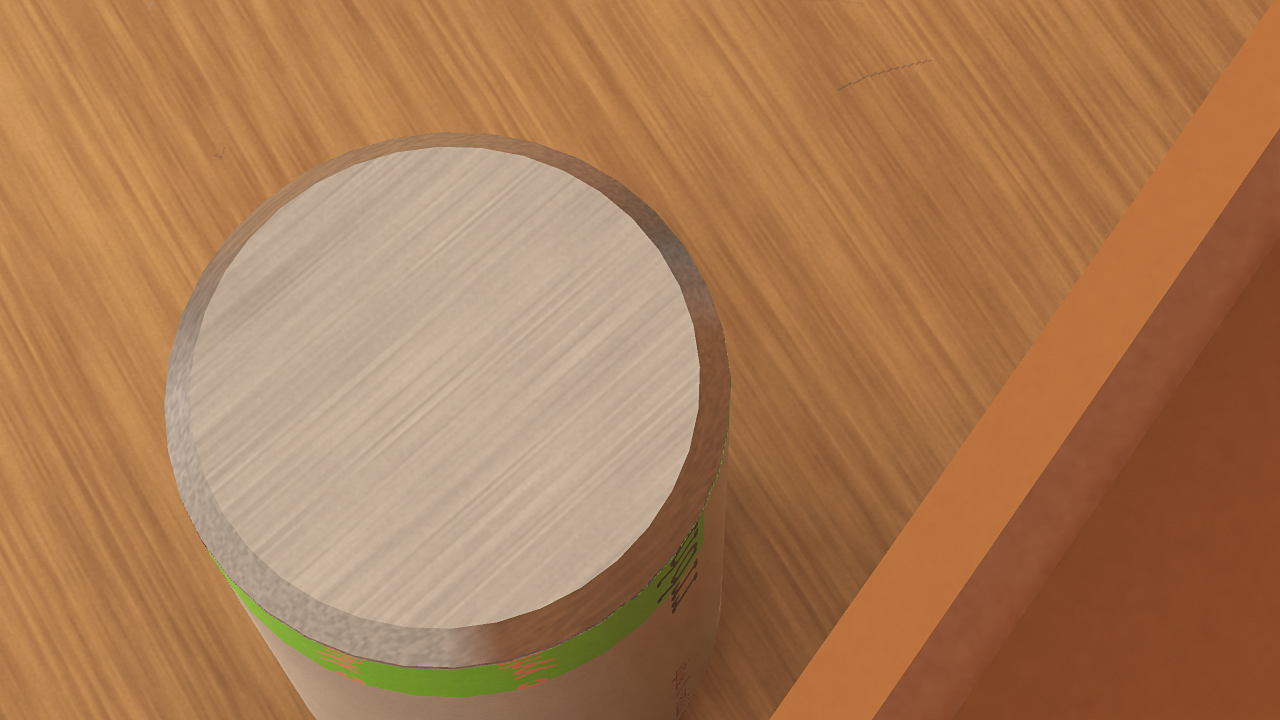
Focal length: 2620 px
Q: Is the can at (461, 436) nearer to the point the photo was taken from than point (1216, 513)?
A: yes
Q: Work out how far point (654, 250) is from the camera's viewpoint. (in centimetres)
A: 34
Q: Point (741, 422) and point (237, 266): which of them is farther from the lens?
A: point (741, 422)
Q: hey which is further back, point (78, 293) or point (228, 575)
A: point (78, 293)
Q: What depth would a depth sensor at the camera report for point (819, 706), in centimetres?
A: 26
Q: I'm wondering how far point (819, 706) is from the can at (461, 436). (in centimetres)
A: 9
